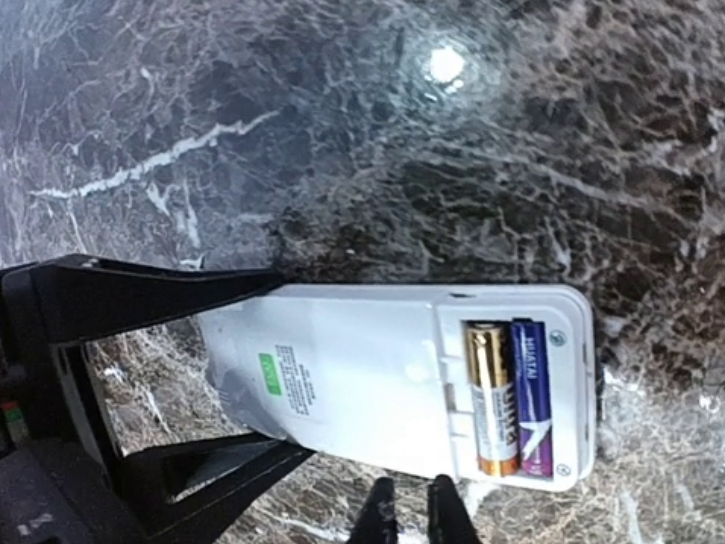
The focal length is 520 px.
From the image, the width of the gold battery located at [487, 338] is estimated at 1.0 centimeters.
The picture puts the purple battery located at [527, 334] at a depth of 11.6 centimeters.
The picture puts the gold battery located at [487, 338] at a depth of 12.1 centimeters.
